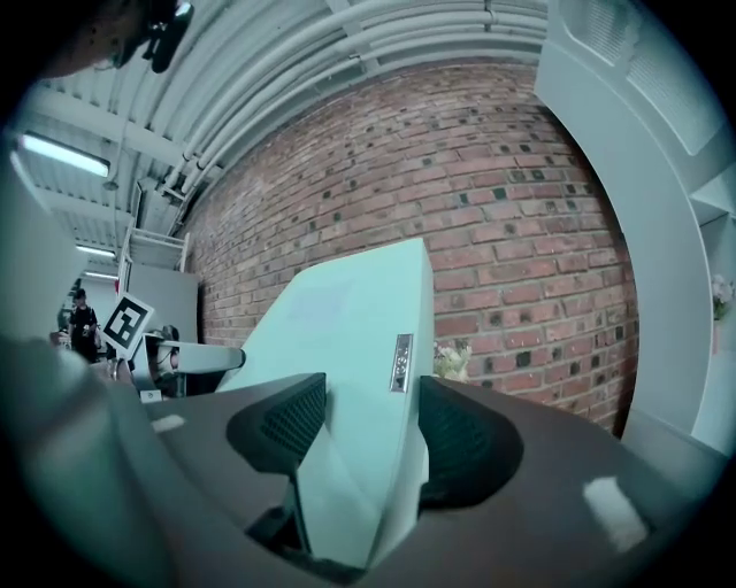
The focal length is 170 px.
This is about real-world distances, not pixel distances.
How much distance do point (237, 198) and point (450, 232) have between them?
133.6cm

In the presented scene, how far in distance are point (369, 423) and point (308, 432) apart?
0.109 ft

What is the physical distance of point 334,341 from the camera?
0.12 metres

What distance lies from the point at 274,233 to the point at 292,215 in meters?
0.13

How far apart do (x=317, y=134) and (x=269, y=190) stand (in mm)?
392

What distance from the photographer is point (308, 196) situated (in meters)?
0.66

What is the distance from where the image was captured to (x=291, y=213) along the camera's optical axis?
0.69m

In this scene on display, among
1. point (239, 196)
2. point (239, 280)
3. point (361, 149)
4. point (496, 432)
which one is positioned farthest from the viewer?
point (239, 196)

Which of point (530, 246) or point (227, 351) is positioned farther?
point (530, 246)

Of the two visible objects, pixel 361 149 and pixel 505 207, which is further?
pixel 361 149

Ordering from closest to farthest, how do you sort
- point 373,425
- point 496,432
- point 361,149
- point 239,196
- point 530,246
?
1. point 496,432
2. point 373,425
3. point 530,246
4. point 361,149
5. point 239,196

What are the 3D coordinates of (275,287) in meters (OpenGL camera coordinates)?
(-0.403, 0.012, -0.678)

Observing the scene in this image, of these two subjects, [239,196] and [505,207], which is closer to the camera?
[505,207]

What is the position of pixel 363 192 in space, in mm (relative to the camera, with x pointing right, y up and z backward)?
(-26, 347, -565)

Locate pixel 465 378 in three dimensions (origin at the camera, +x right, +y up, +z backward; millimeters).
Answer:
(183, -172, -294)

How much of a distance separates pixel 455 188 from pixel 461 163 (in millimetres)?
106

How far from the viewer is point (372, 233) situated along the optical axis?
53.9 centimetres

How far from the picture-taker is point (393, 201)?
52.2 cm

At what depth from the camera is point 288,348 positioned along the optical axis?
13.5cm

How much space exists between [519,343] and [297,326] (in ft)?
1.65

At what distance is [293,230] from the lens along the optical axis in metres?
0.67

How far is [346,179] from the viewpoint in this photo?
601 millimetres

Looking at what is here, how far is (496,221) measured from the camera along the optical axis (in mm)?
405
